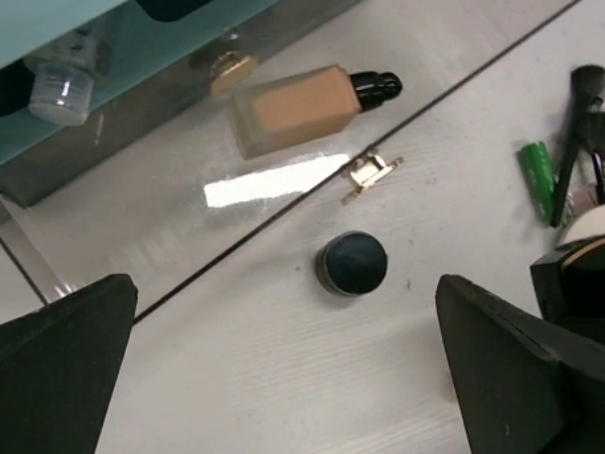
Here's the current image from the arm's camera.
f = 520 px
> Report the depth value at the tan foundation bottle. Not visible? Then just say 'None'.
28.4 cm
